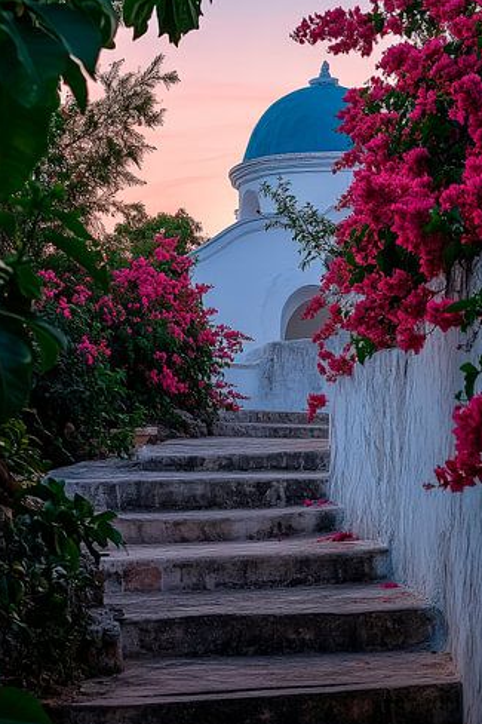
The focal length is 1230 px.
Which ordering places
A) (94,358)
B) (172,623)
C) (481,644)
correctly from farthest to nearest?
(94,358) > (172,623) > (481,644)

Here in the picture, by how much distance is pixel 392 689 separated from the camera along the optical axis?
4.10 m

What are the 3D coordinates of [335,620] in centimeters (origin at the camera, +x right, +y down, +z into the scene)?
(37, 100, 477)

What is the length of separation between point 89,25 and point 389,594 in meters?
4.11

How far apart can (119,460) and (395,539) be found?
3204 mm

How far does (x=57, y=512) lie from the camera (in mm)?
3753

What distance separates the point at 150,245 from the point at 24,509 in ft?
53.7

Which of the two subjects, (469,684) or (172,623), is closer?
(469,684)

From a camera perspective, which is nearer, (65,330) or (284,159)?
(65,330)

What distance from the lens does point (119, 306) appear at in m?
10.9

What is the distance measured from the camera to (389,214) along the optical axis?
3948mm

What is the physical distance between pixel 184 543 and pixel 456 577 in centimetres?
235

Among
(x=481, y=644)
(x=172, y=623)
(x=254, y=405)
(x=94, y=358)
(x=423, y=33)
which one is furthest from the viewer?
(x=254, y=405)

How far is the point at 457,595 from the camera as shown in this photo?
4214mm

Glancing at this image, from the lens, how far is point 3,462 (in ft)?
14.4

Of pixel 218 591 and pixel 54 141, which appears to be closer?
pixel 218 591

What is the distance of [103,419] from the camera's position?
8976mm

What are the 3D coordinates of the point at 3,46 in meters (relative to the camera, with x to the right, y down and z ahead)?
(-0.26, -0.34, 1.34)

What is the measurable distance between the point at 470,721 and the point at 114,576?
217 cm

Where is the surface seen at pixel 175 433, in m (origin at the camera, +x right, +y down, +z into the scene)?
(-0.57, 0.63, 10.81)

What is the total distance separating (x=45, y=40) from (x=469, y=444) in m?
1.71

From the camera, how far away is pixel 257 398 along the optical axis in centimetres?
1789

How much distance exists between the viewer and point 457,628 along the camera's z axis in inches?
168
